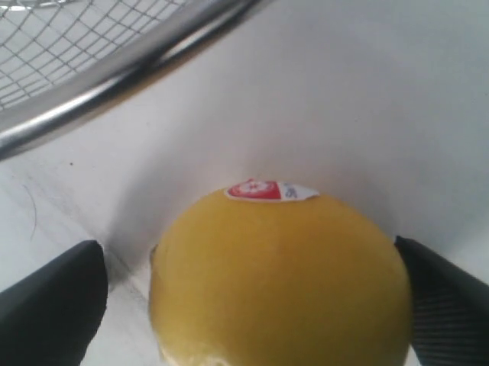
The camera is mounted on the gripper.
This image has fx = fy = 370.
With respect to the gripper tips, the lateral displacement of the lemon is 0.01 meters right.
